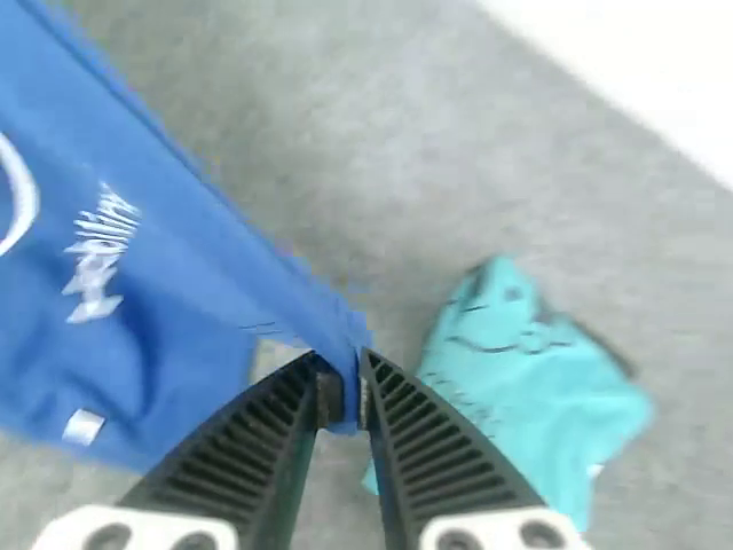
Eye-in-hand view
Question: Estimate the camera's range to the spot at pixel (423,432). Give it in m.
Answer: 0.100

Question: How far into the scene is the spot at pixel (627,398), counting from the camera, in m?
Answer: 0.339

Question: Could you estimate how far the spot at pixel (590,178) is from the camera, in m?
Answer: 0.435

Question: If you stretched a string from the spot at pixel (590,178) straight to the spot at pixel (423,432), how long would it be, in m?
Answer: 0.392

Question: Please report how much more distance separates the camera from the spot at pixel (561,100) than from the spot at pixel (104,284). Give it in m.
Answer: 0.166

